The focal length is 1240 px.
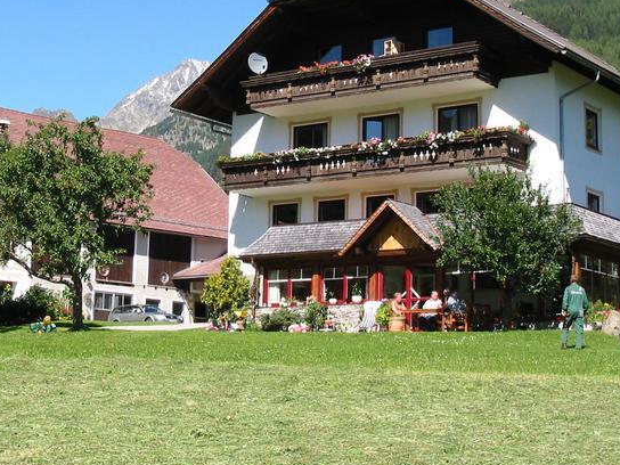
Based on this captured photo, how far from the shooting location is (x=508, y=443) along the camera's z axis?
1506cm

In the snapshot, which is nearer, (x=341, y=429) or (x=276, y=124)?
(x=341, y=429)

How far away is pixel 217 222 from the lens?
201 feet

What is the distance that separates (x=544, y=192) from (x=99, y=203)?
13.7m

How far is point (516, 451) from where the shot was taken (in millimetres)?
14584

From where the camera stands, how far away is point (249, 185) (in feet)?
142

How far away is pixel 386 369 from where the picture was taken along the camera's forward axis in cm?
2243

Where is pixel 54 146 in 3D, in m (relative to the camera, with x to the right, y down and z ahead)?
(-8.10, -2.71, 38.93)

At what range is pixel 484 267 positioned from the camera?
113 ft

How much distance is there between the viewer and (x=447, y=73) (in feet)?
128

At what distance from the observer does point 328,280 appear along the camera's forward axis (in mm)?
40589

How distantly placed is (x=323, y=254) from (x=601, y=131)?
10.3 metres

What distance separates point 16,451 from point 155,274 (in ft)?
140

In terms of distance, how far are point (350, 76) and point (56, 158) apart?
1014 cm

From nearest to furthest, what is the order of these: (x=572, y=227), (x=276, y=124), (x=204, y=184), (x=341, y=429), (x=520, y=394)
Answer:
(x=341, y=429) < (x=520, y=394) < (x=572, y=227) < (x=276, y=124) < (x=204, y=184)

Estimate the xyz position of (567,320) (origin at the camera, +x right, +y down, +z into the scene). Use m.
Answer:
(5.65, 1.93, 28.04)

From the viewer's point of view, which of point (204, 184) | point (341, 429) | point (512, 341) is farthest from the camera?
point (204, 184)

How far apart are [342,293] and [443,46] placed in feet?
28.0

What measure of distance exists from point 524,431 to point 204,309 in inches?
1610

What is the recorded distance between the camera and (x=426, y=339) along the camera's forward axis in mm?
30853

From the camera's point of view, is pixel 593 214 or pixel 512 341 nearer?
pixel 512 341

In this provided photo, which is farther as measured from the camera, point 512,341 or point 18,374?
point 512,341

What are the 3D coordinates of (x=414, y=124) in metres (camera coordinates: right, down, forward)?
(3.47, -3.59, 41.61)
